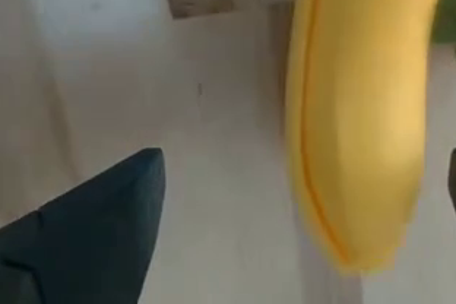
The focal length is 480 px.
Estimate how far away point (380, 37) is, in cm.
9.7
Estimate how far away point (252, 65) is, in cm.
13.0
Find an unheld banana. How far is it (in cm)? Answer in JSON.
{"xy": [373, 59], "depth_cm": 9.7}
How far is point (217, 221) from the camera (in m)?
0.14
